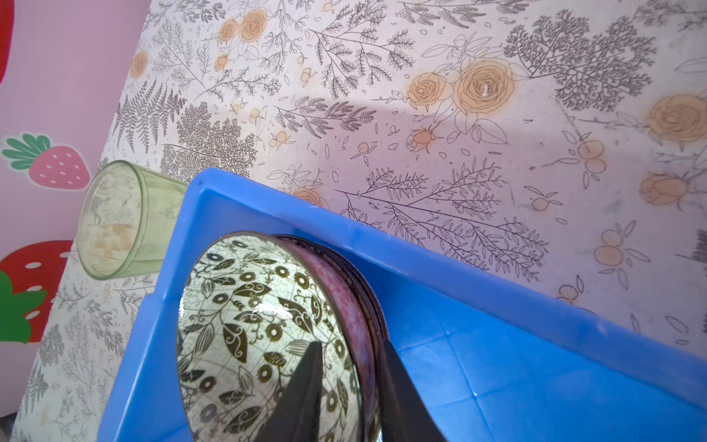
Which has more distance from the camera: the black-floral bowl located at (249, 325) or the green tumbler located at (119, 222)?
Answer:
the green tumbler
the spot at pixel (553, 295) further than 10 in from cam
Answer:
nope
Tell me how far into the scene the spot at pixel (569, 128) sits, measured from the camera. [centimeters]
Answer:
about 16.1 cm
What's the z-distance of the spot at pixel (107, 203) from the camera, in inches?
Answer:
about 7.4 in
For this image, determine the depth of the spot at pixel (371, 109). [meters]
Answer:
about 0.216 m
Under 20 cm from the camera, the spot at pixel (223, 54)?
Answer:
nope
